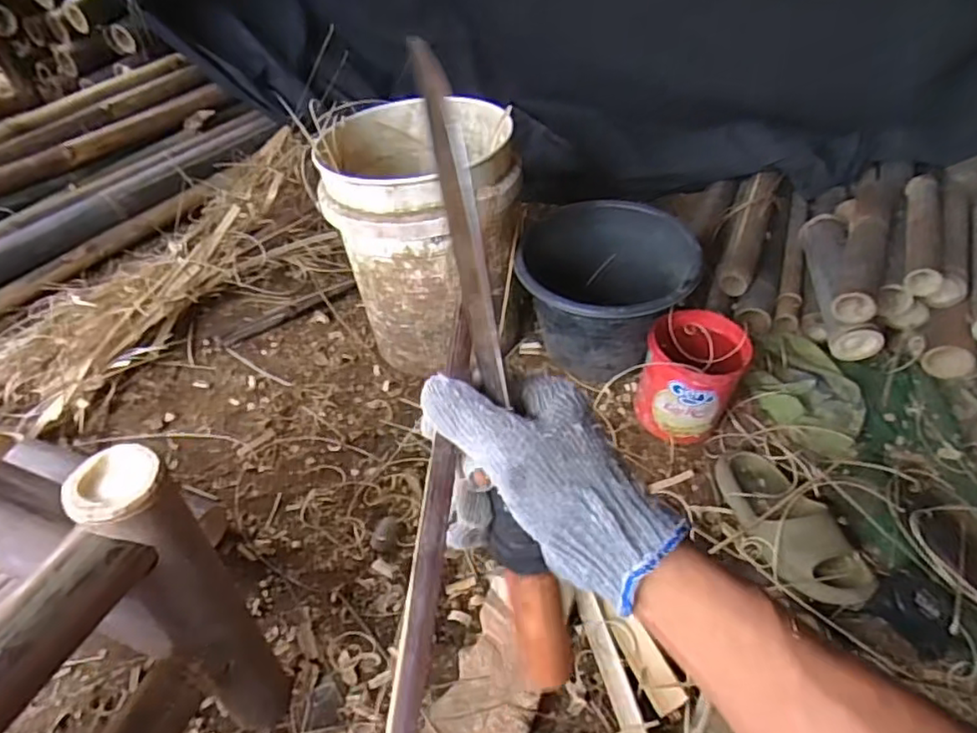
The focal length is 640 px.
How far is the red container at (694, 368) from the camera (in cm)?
95.9
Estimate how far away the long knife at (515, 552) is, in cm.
32.9
